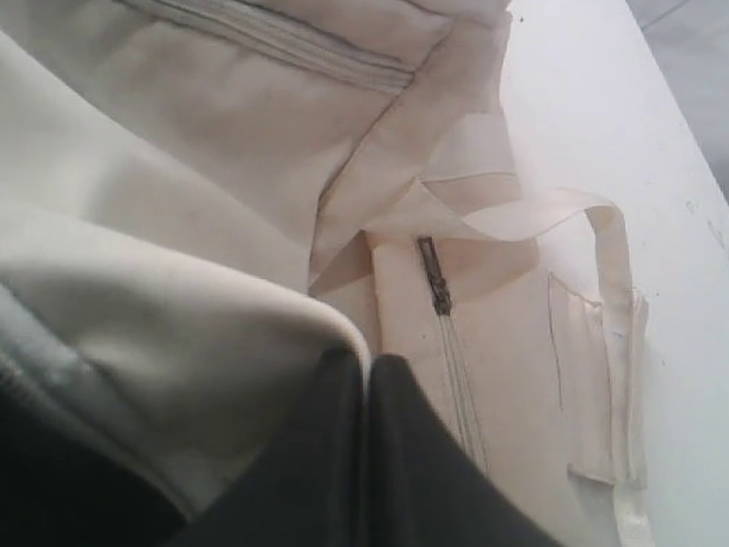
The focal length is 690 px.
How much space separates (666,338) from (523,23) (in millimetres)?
226

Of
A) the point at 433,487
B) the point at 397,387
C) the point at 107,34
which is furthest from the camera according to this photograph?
the point at 107,34

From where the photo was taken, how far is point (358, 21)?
25.6 centimetres

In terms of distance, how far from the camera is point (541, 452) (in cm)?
34.0

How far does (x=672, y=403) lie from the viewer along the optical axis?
1.386 ft

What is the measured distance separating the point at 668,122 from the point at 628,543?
290mm

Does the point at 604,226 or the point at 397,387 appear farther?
the point at 604,226

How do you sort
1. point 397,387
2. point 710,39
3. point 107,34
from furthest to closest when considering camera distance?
point 710,39, point 107,34, point 397,387

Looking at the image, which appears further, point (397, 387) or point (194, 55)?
point (194, 55)

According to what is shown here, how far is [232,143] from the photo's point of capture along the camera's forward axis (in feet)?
0.888

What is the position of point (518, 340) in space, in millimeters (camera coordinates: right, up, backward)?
(79, -34, -361)

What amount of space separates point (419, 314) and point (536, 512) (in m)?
0.105

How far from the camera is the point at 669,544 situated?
0.391 meters

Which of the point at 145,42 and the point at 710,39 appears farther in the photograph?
the point at 710,39

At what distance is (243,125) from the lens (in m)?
0.269

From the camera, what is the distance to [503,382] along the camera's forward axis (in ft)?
1.125

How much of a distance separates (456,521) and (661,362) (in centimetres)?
39.4

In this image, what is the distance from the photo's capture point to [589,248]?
42.8 cm

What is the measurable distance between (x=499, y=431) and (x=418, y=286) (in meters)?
0.077

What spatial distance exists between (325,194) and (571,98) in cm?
23.7

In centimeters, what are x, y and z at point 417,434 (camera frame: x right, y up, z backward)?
(0.7, -2.1, -9.2)

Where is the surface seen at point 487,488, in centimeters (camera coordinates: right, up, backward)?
(1.4, -2.4, -8.1)

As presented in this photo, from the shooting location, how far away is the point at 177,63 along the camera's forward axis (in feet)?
0.818
